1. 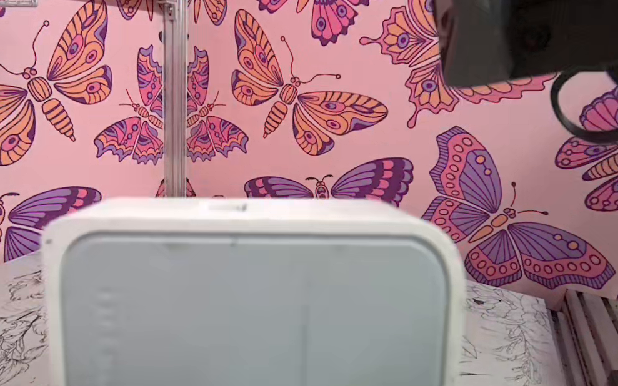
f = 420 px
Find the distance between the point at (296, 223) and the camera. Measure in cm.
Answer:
6.9 cm
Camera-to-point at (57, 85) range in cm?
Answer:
62.2 cm
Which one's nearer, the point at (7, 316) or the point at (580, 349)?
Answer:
the point at (7, 316)
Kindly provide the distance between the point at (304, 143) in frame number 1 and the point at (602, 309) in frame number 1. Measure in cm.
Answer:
50.0 cm
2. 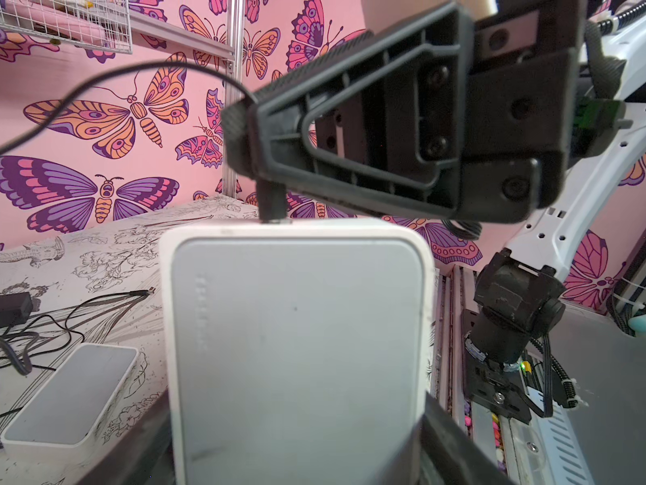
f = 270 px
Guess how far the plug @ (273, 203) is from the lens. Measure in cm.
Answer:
7.4 cm
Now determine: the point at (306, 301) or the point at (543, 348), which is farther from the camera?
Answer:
the point at (543, 348)
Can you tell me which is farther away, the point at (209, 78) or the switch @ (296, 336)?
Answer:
the point at (209, 78)
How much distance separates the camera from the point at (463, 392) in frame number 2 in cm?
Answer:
37.9 cm
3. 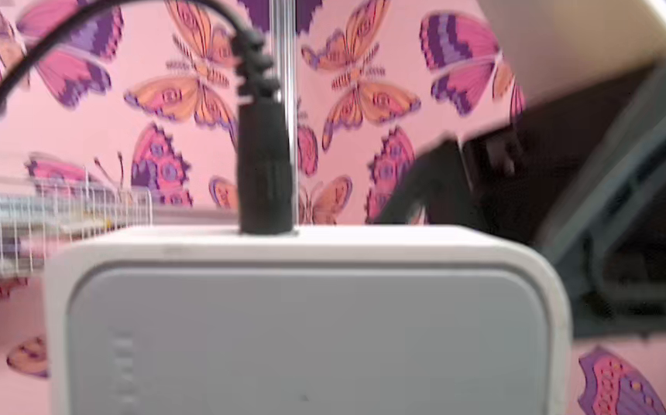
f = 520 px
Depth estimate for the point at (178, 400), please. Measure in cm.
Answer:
6.4 cm
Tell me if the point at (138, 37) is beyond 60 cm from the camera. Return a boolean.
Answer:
true
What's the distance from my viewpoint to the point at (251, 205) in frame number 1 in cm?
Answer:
8.0 cm
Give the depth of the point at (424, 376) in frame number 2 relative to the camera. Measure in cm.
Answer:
7.5 cm
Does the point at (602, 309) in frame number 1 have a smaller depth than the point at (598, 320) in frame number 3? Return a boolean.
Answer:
false
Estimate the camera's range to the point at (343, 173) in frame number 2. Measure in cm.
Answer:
8.1 cm
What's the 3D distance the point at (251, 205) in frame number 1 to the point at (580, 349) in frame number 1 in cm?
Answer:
59.7 cm
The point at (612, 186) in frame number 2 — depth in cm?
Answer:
34.8 cm
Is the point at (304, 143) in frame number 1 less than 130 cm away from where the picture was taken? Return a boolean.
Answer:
true
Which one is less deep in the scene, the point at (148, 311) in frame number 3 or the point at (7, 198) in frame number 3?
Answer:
the point at (148, 311) in frame number 3
